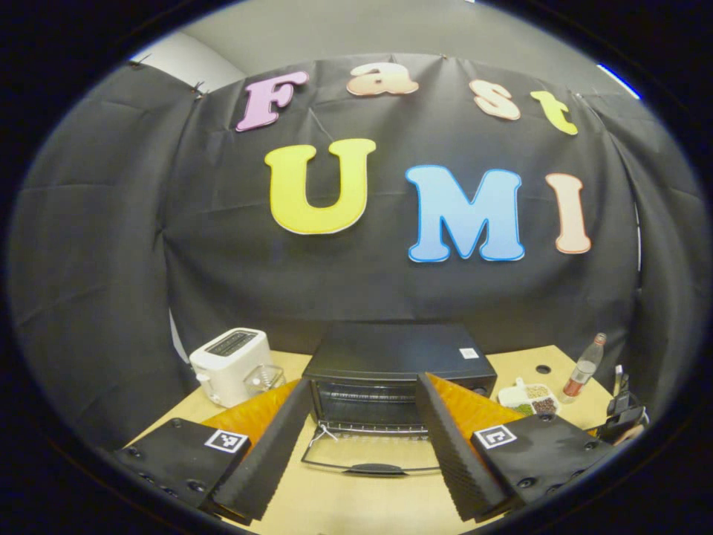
Prompt: Along the viewing direction, how far away is the spot at (352,303)?
Response: 72.0 cm.

Prompt: Please report the distance between the lens and the spot at (360,391).
Response: 48.0 cm.

Prompt: Quick one: depth of the spot at (239,322)?
Response: 81.6 cm.

Prompt: How big is the depth gap between the spot at (235,305) and the spot at (440,258)?
Response: 14.0 cm.

